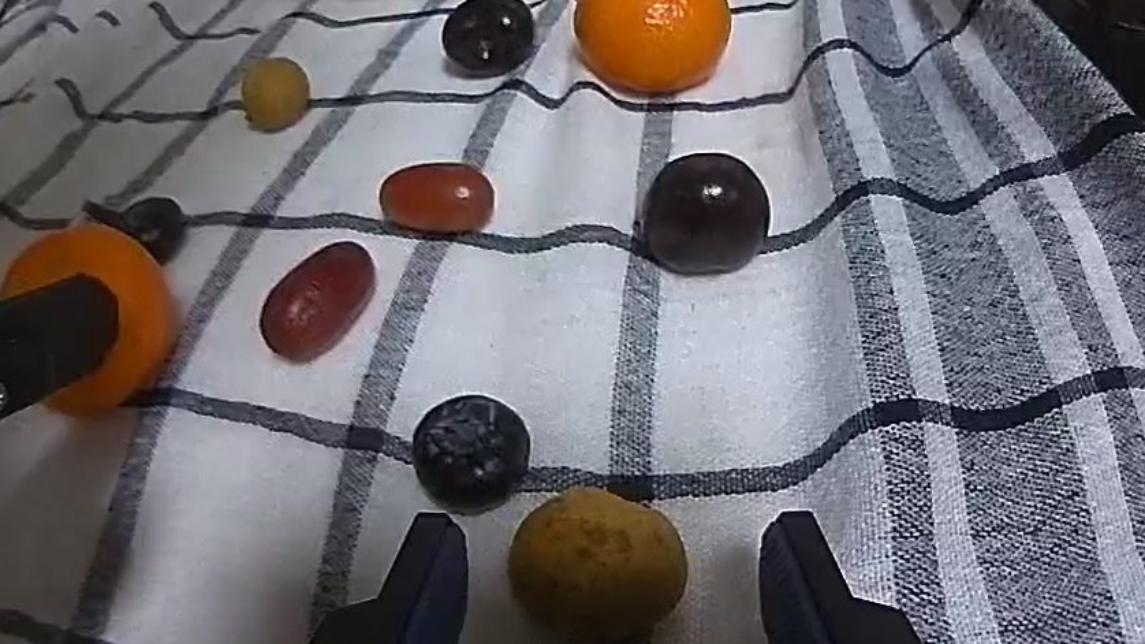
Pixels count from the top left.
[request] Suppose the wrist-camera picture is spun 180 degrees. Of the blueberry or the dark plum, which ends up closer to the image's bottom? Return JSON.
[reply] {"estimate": "the dark plum"}
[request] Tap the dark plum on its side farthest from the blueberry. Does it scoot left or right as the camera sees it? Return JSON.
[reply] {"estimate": "left"}
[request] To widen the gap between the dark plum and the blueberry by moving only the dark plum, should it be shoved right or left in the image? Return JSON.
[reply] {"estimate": "right"}
